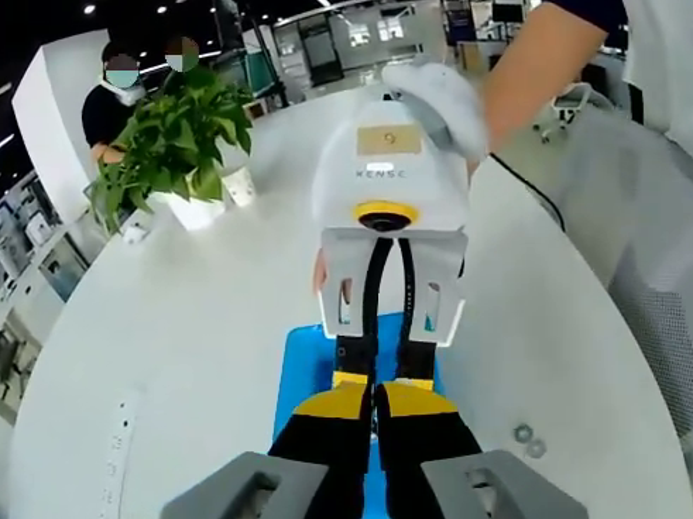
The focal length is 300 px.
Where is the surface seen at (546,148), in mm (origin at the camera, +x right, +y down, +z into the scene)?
(1580, -884, 1866)

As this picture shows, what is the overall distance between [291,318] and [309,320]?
1.01 inches

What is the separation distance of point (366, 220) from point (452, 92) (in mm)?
67

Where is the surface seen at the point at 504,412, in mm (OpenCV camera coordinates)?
(124, 125, 193)

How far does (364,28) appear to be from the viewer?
13.770 feet

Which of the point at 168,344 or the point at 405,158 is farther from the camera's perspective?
the point at 168,344

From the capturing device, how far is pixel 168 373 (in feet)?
1.05

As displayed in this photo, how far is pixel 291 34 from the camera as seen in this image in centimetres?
437.1

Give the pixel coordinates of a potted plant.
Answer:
(177, 144)

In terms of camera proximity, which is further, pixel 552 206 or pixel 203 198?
pixel 203 198

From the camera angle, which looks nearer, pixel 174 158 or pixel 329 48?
pixel 174 158

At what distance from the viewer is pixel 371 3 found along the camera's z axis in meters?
3.86

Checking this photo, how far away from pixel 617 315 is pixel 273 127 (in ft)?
4.42

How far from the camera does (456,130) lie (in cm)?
11.2

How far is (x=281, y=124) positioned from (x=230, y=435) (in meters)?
1.25

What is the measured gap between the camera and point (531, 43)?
165mm

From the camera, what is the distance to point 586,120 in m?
0.27

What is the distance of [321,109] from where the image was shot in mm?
1247
